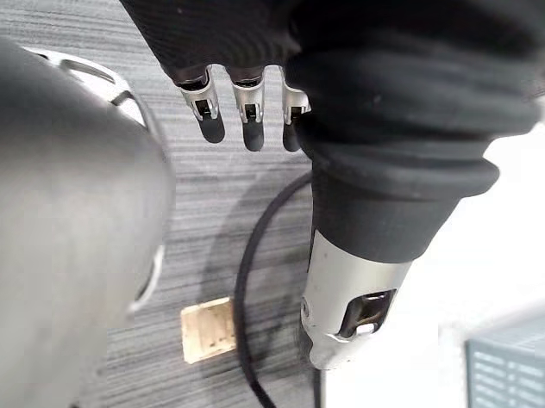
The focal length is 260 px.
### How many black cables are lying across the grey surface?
There is one black cable.

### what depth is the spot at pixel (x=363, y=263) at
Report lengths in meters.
It's roughly 0.07 meters from the lens.

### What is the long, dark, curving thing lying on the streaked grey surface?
It looks like a cable or cord.

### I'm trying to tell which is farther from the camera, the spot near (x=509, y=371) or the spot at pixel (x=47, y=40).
The spot at pixel (x=47, y=40), it's more distant.

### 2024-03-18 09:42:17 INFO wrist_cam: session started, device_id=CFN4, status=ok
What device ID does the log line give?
CFN4

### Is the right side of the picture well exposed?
No, much of the right side is overexposed and washed out to white.

